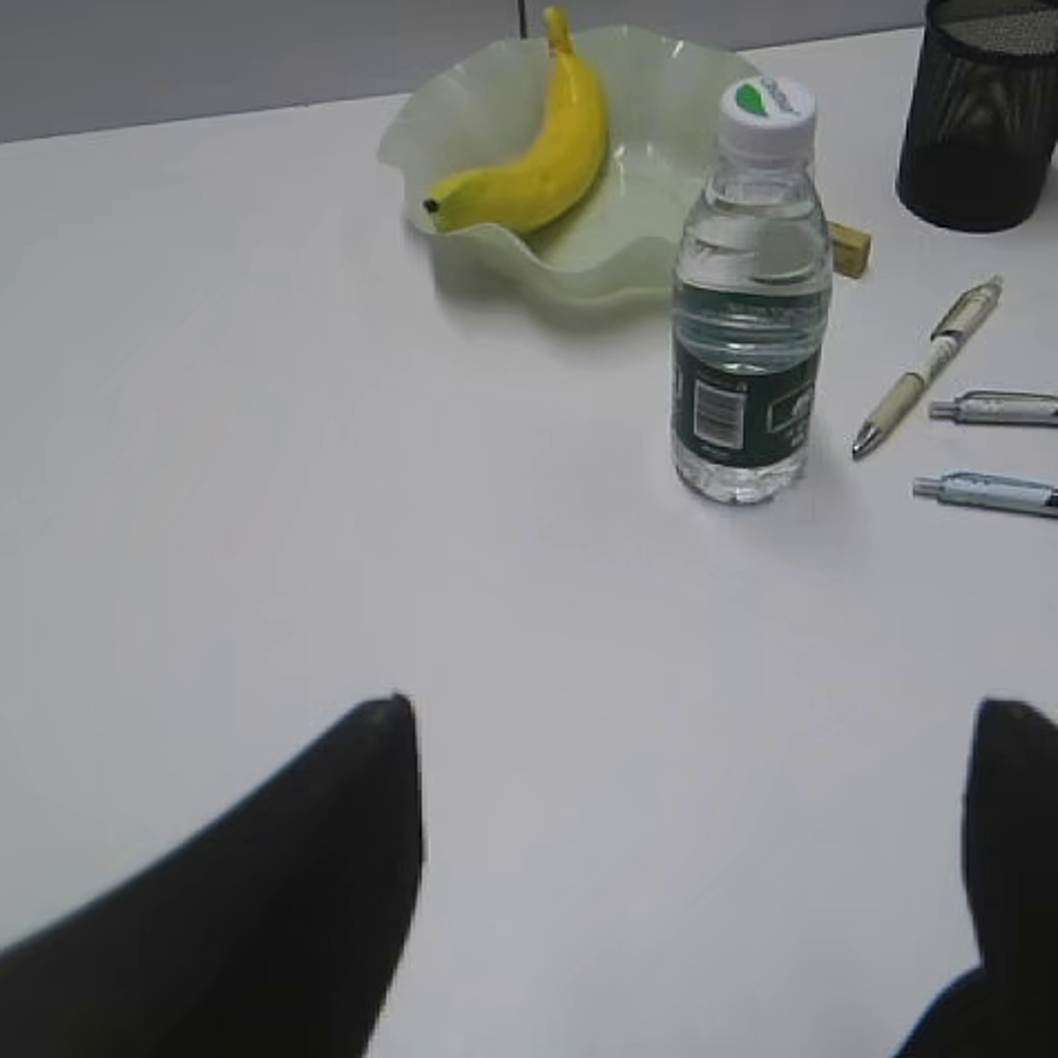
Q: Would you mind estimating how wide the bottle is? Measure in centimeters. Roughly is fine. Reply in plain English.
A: For the bottle, the width is 6 cm.
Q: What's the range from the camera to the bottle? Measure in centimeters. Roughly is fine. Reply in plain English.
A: The bottle sits 39 cm from the camera.
